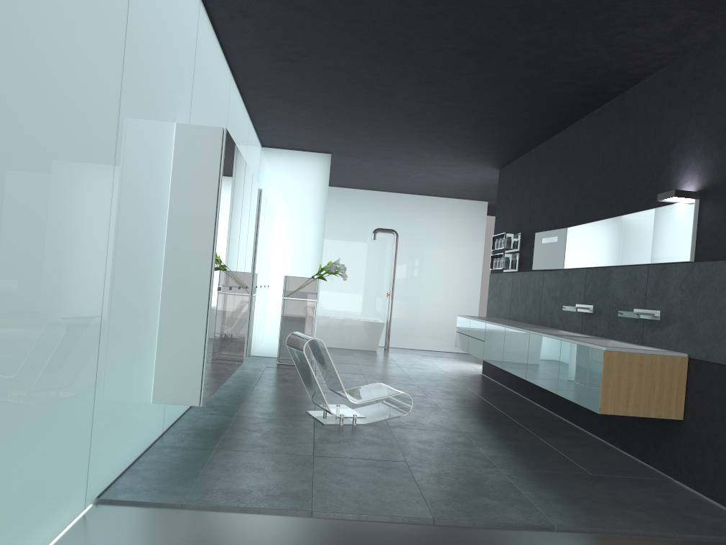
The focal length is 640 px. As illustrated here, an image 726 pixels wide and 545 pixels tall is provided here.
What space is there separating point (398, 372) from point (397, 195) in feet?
19.2

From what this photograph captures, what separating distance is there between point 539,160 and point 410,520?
274 inches

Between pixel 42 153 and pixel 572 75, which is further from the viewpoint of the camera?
pixel 572 75

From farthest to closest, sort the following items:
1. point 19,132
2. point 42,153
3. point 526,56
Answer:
point 526,56
point 42,153
point 19,132

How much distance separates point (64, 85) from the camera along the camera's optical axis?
292cm

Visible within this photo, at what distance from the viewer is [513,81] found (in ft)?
23.0

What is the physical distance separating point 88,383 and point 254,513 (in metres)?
1.26

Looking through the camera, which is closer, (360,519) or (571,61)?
(360,519)

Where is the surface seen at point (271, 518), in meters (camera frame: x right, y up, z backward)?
(-0.55, -1.48, -3.79)

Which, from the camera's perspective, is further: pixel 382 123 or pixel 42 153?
pixel 382 123

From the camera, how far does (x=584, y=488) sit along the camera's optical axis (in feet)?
16.1

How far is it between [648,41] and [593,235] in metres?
2.35

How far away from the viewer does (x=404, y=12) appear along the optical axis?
5.51m

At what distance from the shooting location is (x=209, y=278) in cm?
504

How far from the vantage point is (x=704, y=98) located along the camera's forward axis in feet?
18.0

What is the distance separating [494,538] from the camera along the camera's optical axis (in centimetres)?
376

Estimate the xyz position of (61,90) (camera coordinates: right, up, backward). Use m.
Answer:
(-1.36, 0.82, -2.88)

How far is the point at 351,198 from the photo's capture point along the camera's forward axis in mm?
15472

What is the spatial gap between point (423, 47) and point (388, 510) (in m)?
4.34

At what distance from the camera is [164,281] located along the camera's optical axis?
5.01 m

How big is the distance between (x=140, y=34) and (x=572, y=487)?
4.45 metres

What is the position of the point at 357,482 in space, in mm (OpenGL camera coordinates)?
(-41, -1516, -4555)

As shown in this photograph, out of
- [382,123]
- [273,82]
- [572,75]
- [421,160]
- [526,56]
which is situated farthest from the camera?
[421,160]
